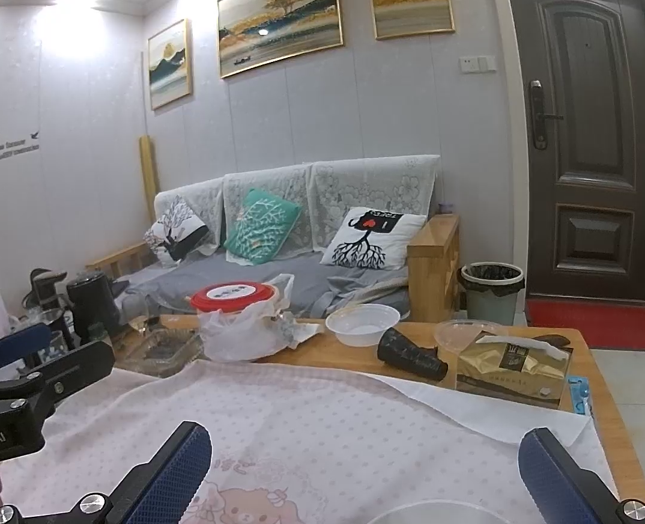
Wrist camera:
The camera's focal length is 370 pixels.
Query: Check whether the distance from the camera to the point at (188, 50) exceeds 1 m.
Result: Yes
Query: What distance is the point at (232, 32) from the camera at?
Result: Close to 1.95 m.
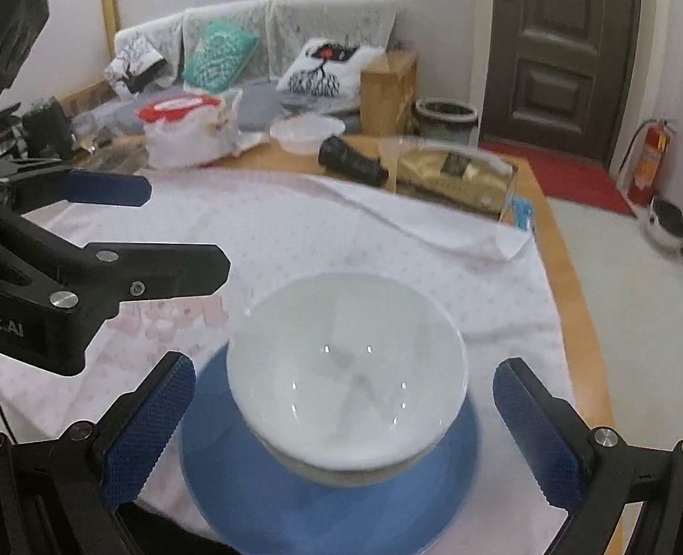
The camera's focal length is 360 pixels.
Query: Check whether the distance from the camera to the point at (495, 355) exceeds 0.22 m.
Result: Yes
Query: What distance is the point at (124, 55) from the camera at?
Result: Close to 1.59 m.
